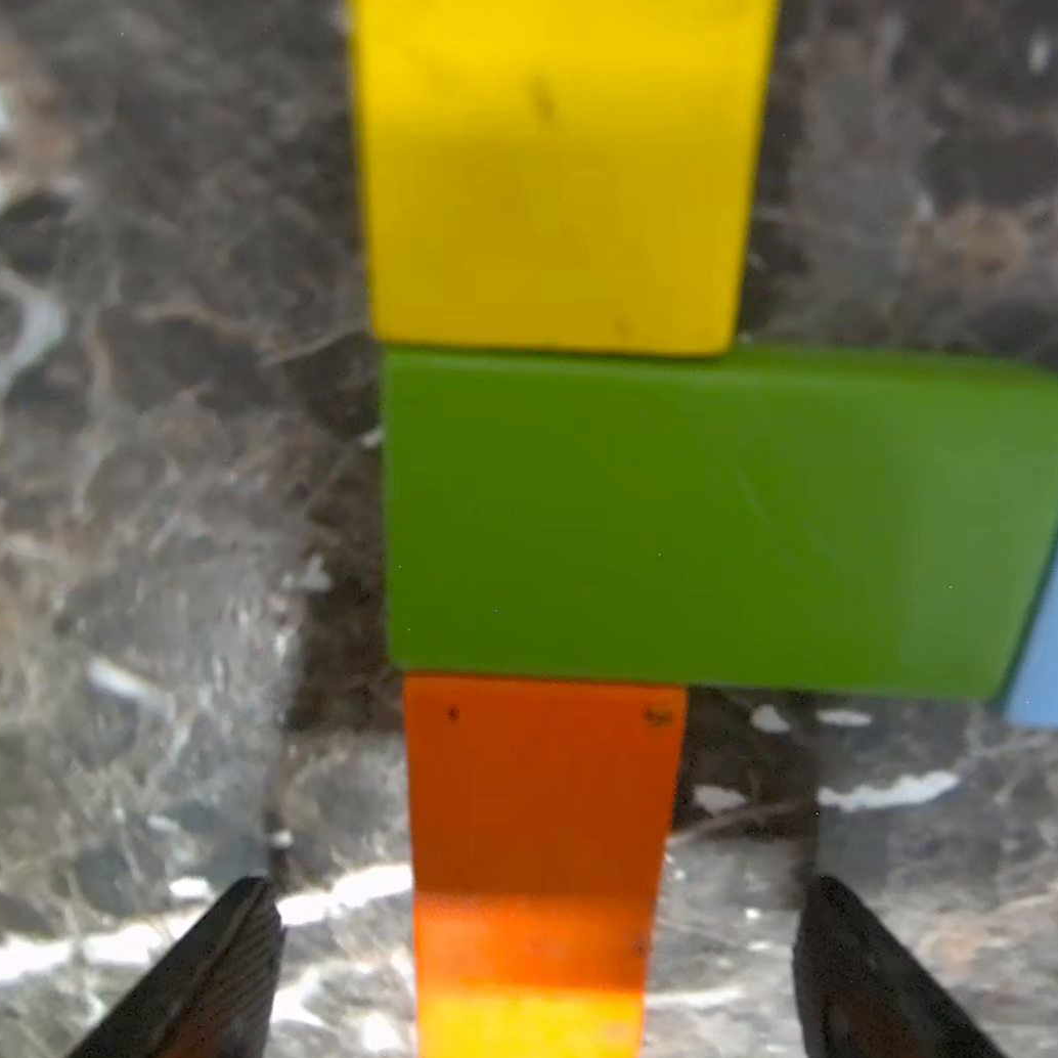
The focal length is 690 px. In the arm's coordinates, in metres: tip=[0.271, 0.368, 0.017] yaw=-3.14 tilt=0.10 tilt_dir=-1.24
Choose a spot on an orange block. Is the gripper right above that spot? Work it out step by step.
Orange block: at (543, 811)
Where the gripper would land: (536, 897)
Offset right in the picture ≈ 0.001 m
Offset up in the picture ≈ 0.027 m
Picture right, in the arm's axes = (cos(yaw), sin(yaw)) = (cos(-3.14), sin(-3.14)) = (-1.000, -0.002)
Picture up, in the arm's axes = (-sin(yaw), cos(yaw)) = (0.002, -1.000)
Move = offset right × picture right + offset up × picture up = 0.001 × (-1.000, -0.002) + 0.027 × (0.002, -1.000) = (-0.001, -0.027) m
Goal = tip + move = (0.271, 0.368) + (-0.001, -0.027) = (0.270, 0.341) m
Distance to move = √((-0.001)² + (-0.027)²) = 0.027 m
Lined up (within 0.02 m)? 0.027 ≥ 0.02, so no
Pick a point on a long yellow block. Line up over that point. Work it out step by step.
Long yellow block: at (560, 111)
Where the gripper would land: (536, 897)
Offset right in the picture ≈ 0.001 m
Offset up in the picture ≈ 0.089 m
Picture right, in the arm's axes = (cos(yaw), sin(yaw)) = (cos(-3.14), sin(-3.14)) = (-1.000, -0.002)
Picture up, in the arm's axes = (-sin(yaw), cos(yaw)) = (0.002, -1.000)
Move = offset right × picture right + offset up × picture up = 0.001 × (-1.000, -0.002) + 0.089 × (0.002, -1.000) = (-0.001, -0.089) m
Goal = tip + move = (0.271, 0.368) + (-0.001, -0.089) = (0.270, 0.279) m
Distance to move = √((-0.001)² + (-0.089)²) = 0.089 m
Lined up before moving (within 0.02 m)? 0.089 ≥ 0.02, so no
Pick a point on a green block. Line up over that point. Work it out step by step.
Green block: at (715, 524)
Where the gripper would land: (536, 897)
Offset right in the picture ≈ 0.016 m
Offset up in the picture ≈ 0.059 m
Picture right, in the arm's axes = (cos(yaw), sin(yaw)) = (cos(-3.14), sin(-3.14)) = (-1.000, -0.002)
Picture up, in the arm's axes = (-sin(yaw), cos(yaw)) = (0.002, -1.000)
Move = offset right × picture right + offset up × picture up = 0.016 × (-1.000, -0.002) + 0.059 × (0.002, -1.000) = (-0.016, -0.059) m
Goal = tip + move = (0.271, 0.368) + (-0.016, -0.059) = (0.255, 0.309) m
Distance to move = √((-0.016)² + (-0.059)²) = 0.061 m
Lined up before moving (within 0.02 m)? 0.061 ≥ 0.02, so no
